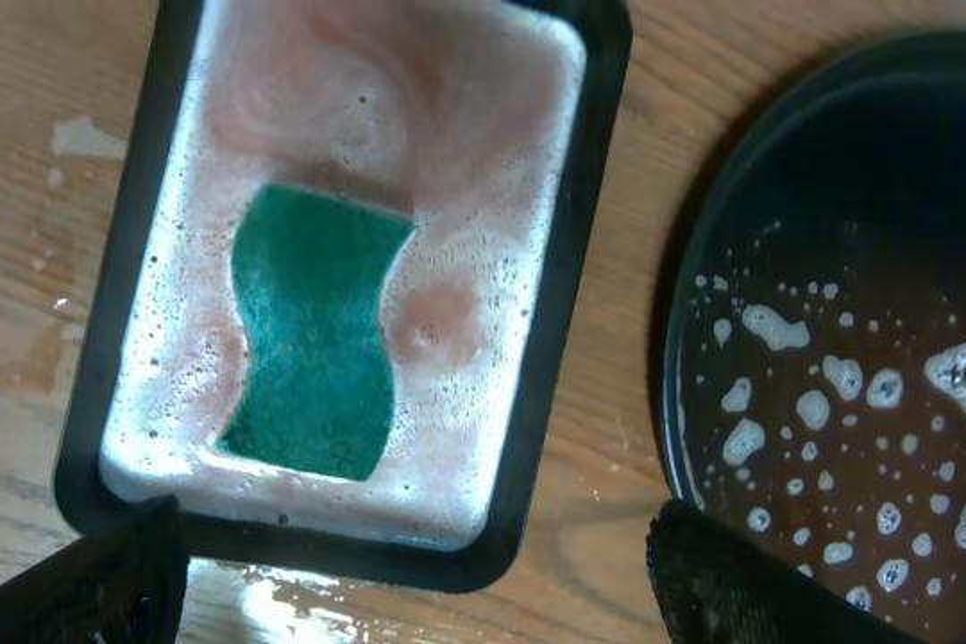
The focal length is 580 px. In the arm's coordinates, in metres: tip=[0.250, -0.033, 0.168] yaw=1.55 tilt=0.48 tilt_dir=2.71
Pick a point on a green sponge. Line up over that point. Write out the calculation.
Green sponge: pixel (319, 331)
Spot straight below the gripper: (340, 387)
Offset right in the picture ~ -0.010 m
Offset up in the picture ~ 0.026 m
Picture right, in the arm's axes = (cos(yaw), sin(yaw)) = (cos(1.55), sin(1.55)) = (0.021, 1.000)
Picture up, in the arm's axes = (-sin(yaw), cos(yaw)) = (-1.000, 0.021)
Move = offset right * picture right + offset up * picture up = -0.010 * (0.021, 1.000) + 0.026 * (-1.000, 0.021) = (-0.026, -0.009) m
Goal = tip + move = (0.250, -0.033) + (-0.026, -0.009) = (0.224, -0.042) m
Distance to move = sqrt((-0.026)**2 + (-0.009)**2) = 0.028 m
Lined up already (within 0.02 m)? 0.028 >= 0.02, so no
